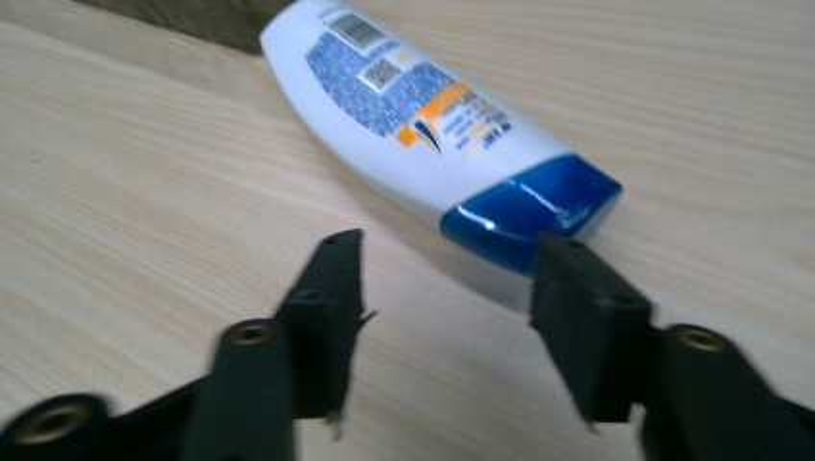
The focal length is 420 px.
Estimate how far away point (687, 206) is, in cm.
16.5
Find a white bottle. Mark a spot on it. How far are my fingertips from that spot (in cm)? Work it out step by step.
Where the fingertips would meet: at (439, 262), depth ≈ 11.2 cm
White bottle: at (468, 166), depth ≈ 14.0 cm
Forward = object depth - fingertip depth = 14.0 - 11.2 = 2.8 cm
Right of the fingertips ≈ 1.2 cm
Down from the fingertips ≈ -3.0 cm
Straight-line distance = √(forward² + right² + down²) = √(2.8² + 1.2² + (-3.0)²) = 4.3 cm
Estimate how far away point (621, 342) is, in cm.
7.0
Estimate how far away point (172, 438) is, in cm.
6.1
